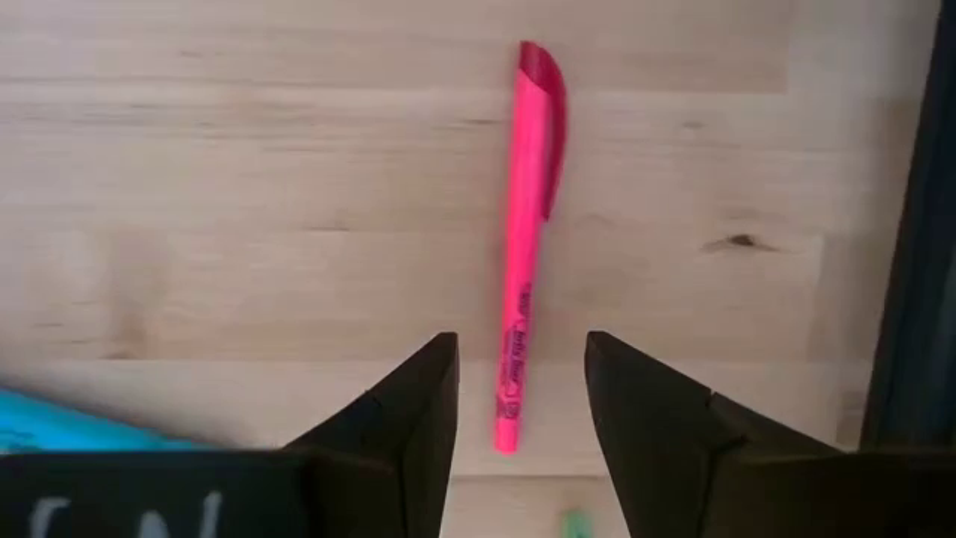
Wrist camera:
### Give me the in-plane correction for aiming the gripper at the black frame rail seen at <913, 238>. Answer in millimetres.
Right 138 mm, up 11 mm

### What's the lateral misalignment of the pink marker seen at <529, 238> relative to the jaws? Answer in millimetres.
Right 5 mm

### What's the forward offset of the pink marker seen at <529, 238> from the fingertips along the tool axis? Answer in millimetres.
About 57 mm

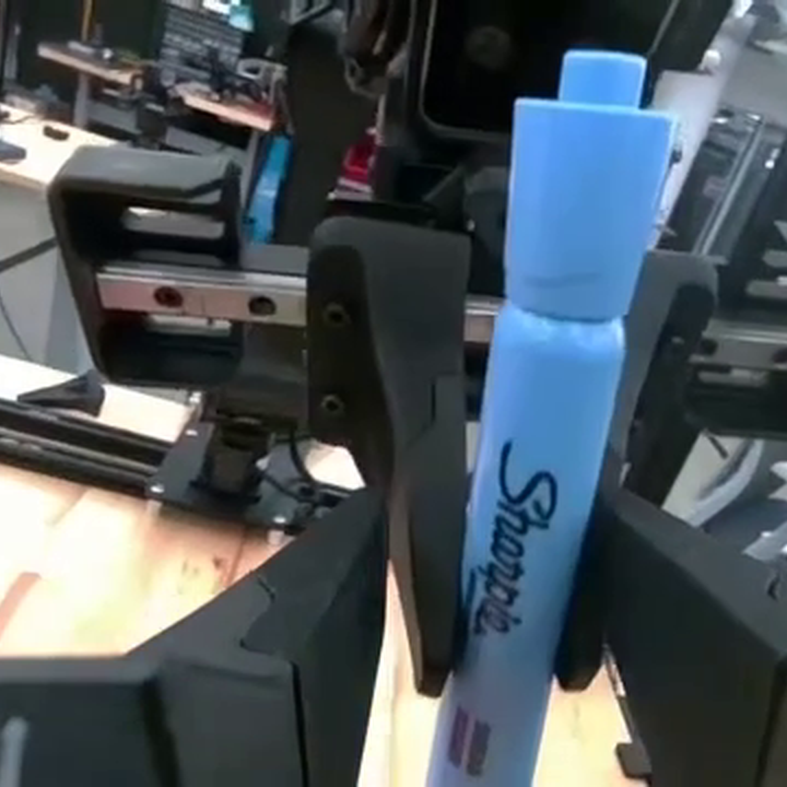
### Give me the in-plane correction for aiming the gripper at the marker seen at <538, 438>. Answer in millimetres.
Right 3 mm, up 21 mm

